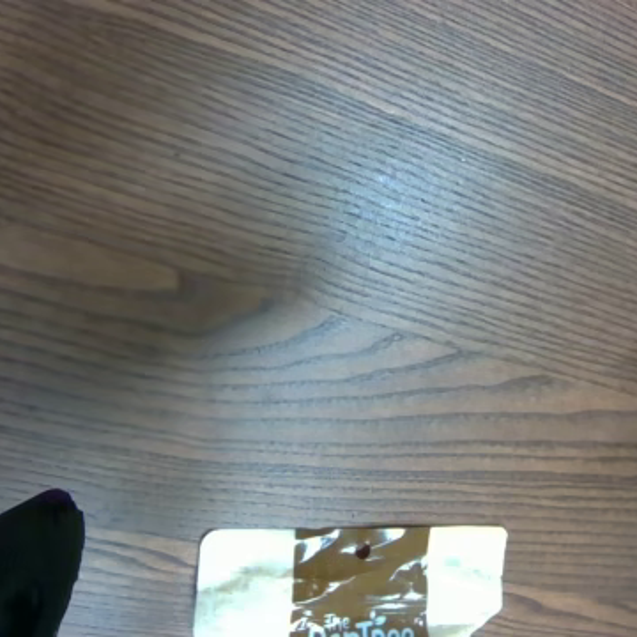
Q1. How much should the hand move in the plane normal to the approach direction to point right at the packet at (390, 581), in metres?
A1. 0.009 metres right and 0.183 metres down

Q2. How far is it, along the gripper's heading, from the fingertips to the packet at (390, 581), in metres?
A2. about 0.139 metres

